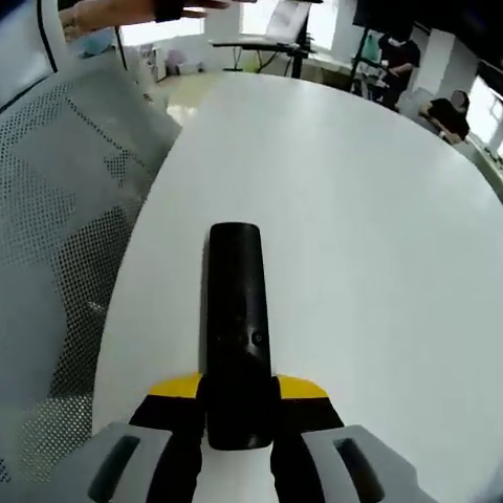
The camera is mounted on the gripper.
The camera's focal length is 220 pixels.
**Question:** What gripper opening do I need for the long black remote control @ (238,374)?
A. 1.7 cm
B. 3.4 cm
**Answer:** B

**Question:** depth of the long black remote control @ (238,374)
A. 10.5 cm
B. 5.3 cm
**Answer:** A

